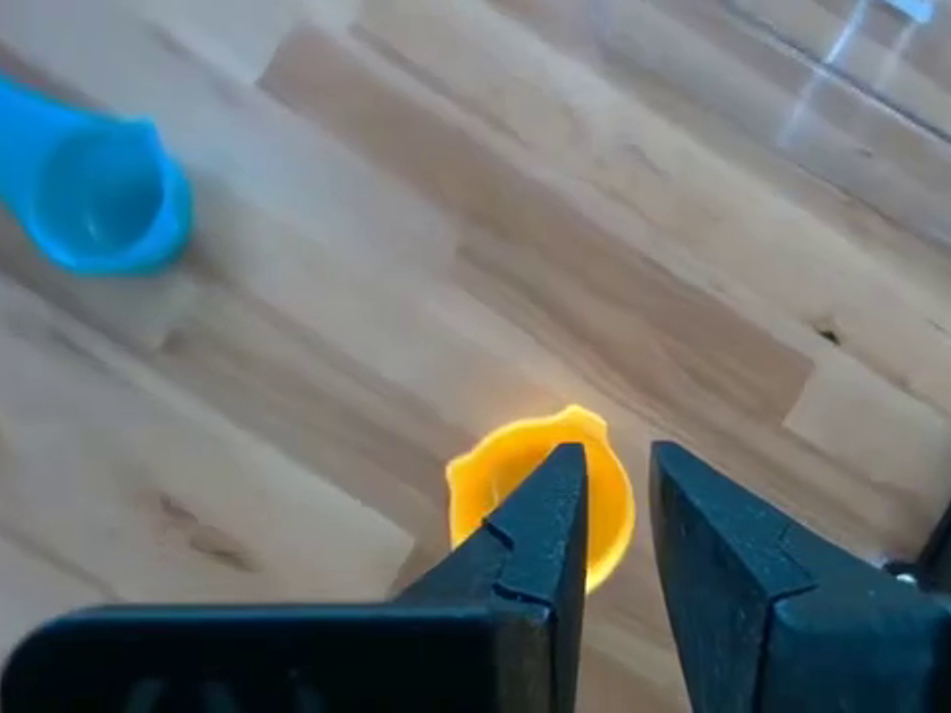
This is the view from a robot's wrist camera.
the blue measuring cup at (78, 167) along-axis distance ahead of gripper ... 7 inches
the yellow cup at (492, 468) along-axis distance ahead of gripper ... 5 inches
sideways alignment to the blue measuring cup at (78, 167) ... 8 inches to the left
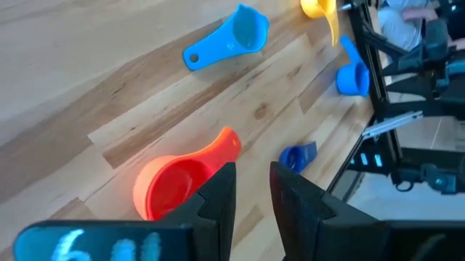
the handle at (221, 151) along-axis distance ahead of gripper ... 6 inches
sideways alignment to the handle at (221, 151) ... 1 inch to the left
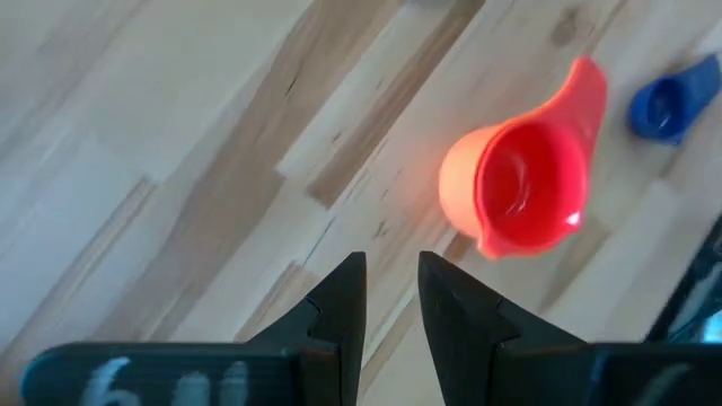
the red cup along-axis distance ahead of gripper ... 6 inches
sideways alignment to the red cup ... 4 inches to the right
